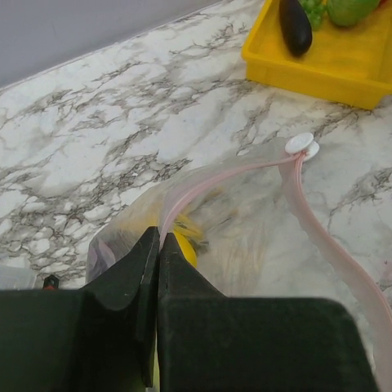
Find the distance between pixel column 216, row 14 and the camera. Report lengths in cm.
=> approximately 68.5 centimeters
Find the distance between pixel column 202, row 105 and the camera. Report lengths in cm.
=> approximately 56.3 centimeters
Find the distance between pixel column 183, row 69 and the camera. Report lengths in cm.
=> approximately 60.6 centimeters
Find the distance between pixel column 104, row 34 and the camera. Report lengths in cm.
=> approximately 63.4 centimeters
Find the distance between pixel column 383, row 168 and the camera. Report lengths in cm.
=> approximately 50.1 centimeters
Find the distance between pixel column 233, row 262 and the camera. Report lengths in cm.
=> approximately 43.1 centimeters
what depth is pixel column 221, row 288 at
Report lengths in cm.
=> approximately 41.5 centimeters
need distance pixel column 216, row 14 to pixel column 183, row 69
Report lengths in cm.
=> approximately 18.0 centimeters
